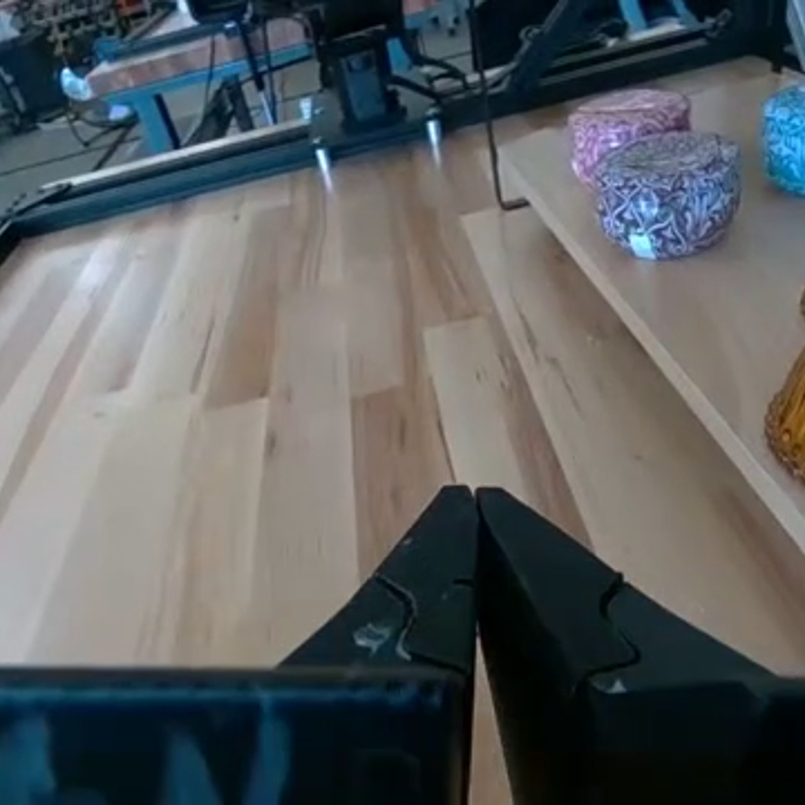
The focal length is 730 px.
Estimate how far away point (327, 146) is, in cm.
68.9
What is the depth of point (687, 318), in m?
0.292
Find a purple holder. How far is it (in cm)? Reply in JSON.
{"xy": [667, 180], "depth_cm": 30.6}
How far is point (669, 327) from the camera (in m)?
0.289
